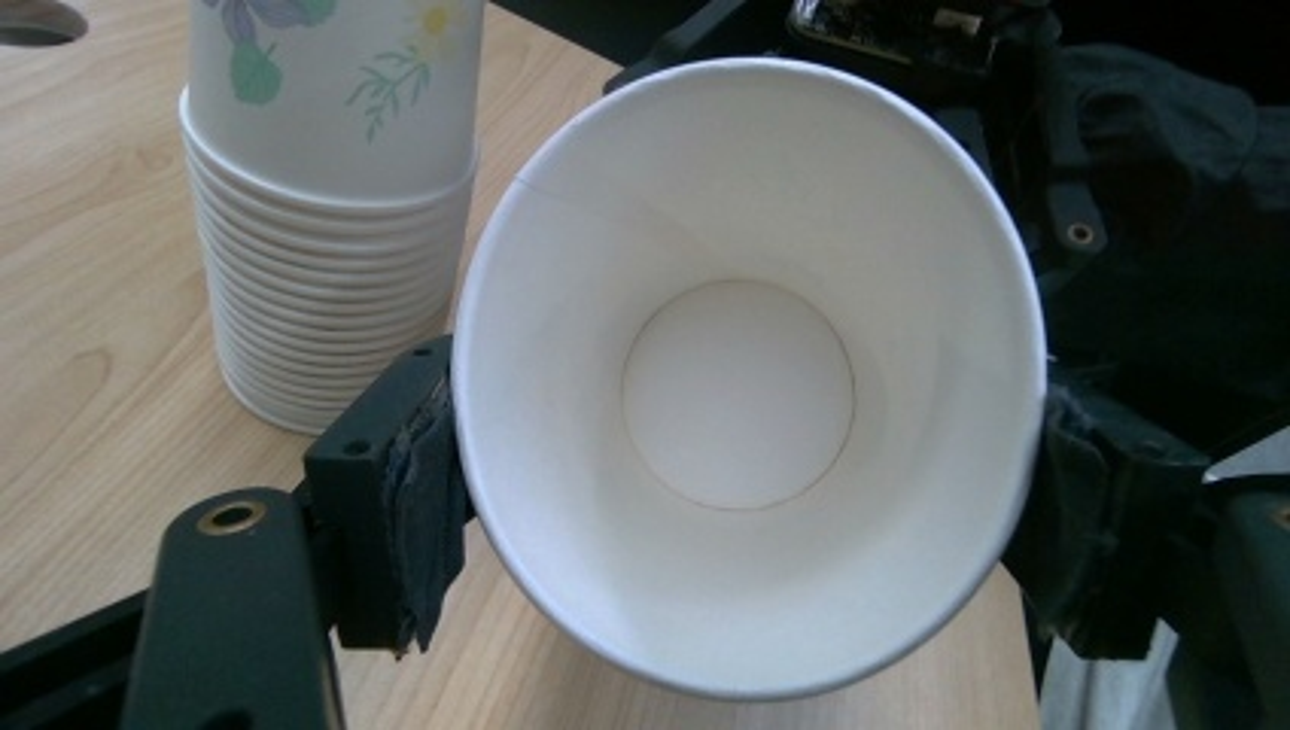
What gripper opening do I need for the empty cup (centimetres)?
~7.3 centimeters.
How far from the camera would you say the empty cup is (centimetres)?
~13.0 centimeters.
